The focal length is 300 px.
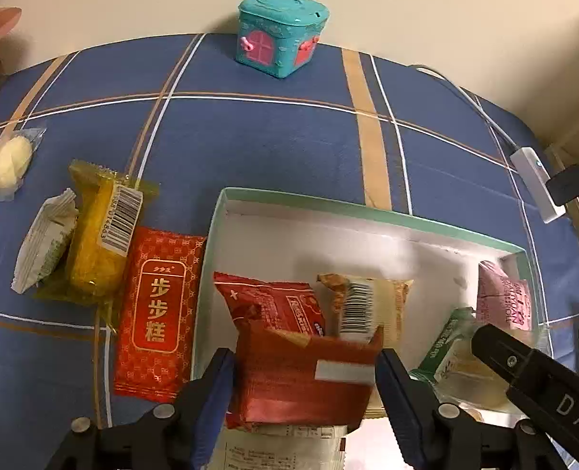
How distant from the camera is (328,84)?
30.8 cm

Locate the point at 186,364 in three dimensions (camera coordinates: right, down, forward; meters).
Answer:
(-0.065, 0.078, 0.162)

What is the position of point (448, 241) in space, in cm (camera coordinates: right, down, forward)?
(14.0, 0.2, 23.3)

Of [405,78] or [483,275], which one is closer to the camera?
[483,275]

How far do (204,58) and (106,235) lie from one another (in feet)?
0.844

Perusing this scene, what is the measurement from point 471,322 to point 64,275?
0.278 metres

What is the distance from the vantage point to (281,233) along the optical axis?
8.52 inches

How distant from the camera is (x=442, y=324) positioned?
21.0 cm

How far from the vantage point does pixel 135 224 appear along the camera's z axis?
0.177m

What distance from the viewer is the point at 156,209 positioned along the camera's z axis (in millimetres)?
209

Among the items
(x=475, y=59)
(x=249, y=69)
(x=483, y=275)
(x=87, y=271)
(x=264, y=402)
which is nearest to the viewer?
(x=264, y=402)

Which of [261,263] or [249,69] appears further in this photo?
[249,69]

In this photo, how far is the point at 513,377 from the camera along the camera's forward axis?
85 mm

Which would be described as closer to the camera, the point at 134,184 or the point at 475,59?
the point at 134,184

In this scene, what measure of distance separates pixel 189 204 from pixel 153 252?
0.156 feet

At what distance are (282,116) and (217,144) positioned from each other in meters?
0.070

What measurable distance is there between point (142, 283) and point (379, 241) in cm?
17.9

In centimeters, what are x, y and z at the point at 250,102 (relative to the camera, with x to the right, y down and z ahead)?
(-4.0, -13.4, 27.3)

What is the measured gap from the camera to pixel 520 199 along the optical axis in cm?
30.7

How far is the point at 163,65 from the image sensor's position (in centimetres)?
28.5

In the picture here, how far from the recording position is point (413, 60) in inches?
14.58

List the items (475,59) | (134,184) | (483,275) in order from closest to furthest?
(483,275)
(134,184)
(475,59)

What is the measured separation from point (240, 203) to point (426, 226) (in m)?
0.145
